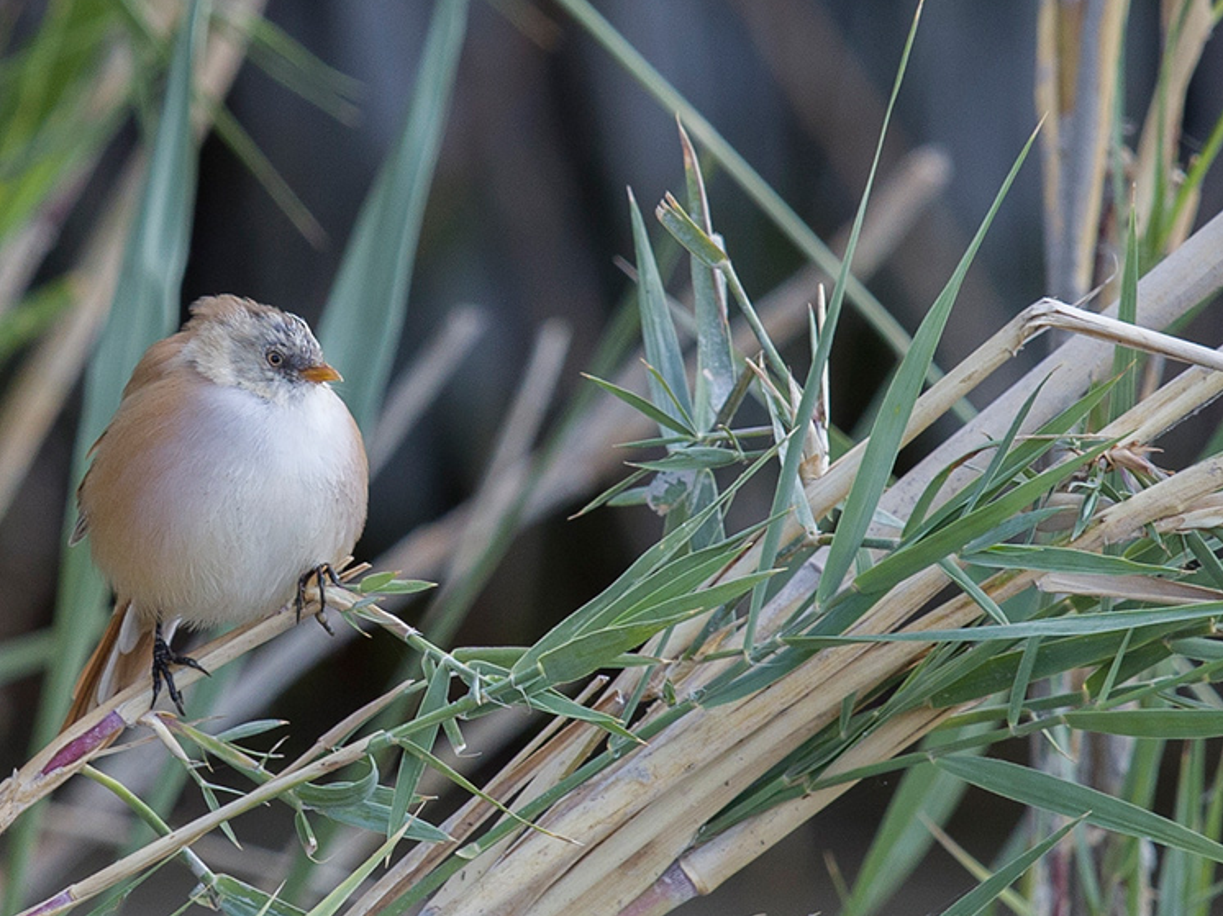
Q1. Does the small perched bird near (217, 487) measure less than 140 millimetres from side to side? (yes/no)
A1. Yes.

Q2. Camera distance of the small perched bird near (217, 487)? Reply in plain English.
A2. I'd say 493 millimetres.

